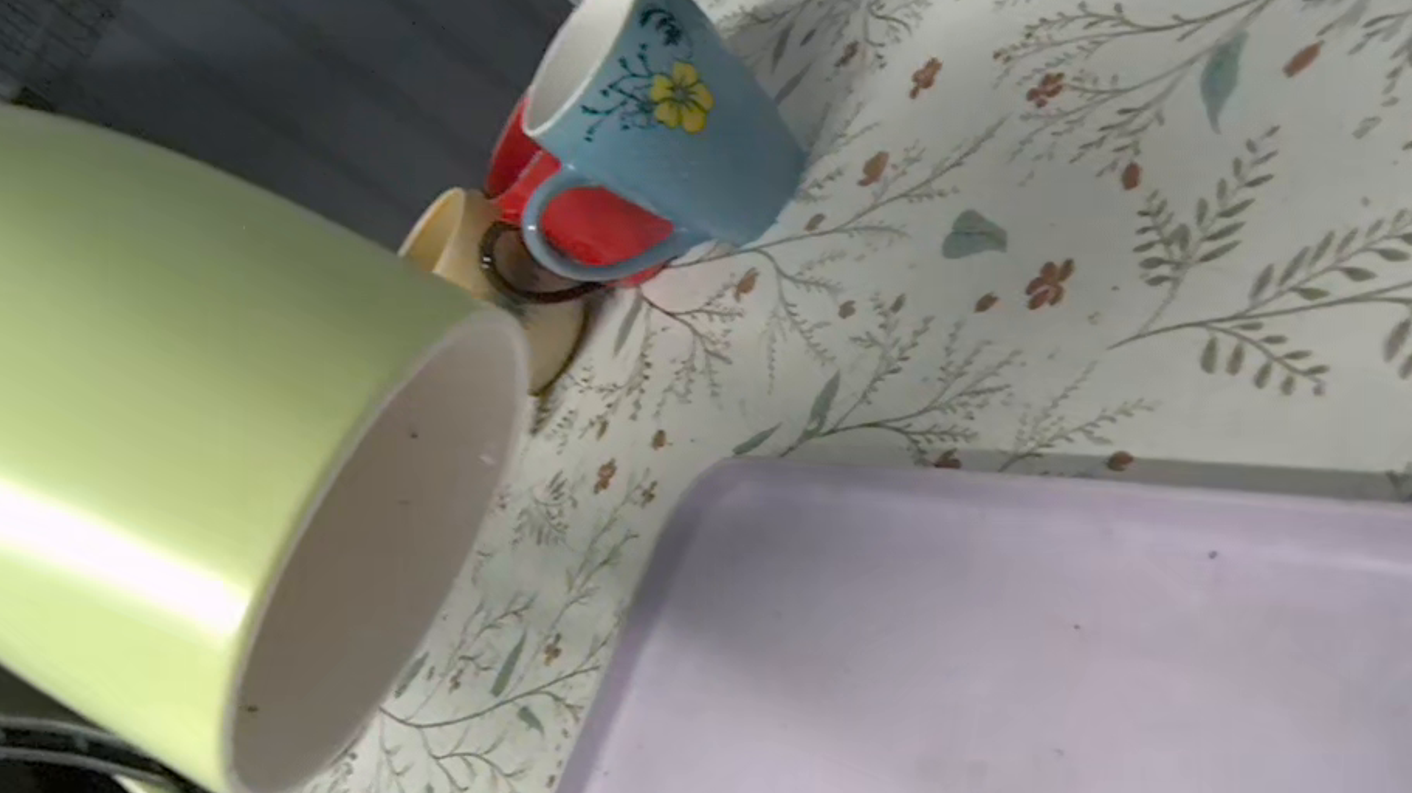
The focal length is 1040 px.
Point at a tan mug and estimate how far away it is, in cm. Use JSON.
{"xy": [468, 245], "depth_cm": 51.7}
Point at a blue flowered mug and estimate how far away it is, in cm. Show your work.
Position in the image: (654, 116)
Endpoints: (523, 230), (736, 59)
Size in the image = sqrt((736 - 523)^2 + (230 - 59)^2) = 273 px
Actual size ≈ 10.9 cm
Distance from the camera = focal length * actual size / size in the image = 1040 * 10.9 / 273 = 41.5 cm
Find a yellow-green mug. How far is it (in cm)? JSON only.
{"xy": [127, 406], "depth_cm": 13.5}
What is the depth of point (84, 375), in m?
0.137
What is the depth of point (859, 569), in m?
0.319
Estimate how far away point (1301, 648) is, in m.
0.209
